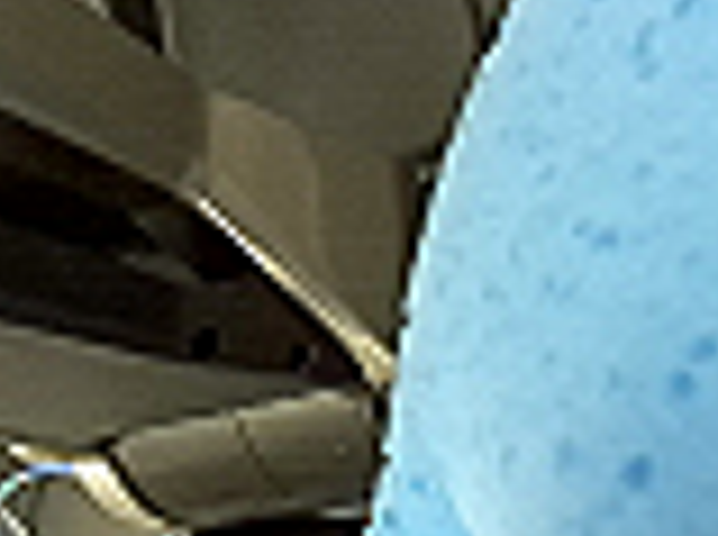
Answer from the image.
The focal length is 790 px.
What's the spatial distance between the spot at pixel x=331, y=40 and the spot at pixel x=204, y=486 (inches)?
8.8 in

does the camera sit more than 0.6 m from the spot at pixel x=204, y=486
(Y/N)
N

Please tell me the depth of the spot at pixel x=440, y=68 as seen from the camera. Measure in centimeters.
37.9 cm

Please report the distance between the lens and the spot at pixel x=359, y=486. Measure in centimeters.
29.7 cm

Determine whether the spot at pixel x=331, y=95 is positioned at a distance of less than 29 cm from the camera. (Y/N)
N

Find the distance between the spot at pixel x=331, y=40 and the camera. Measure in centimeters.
40.9 cm

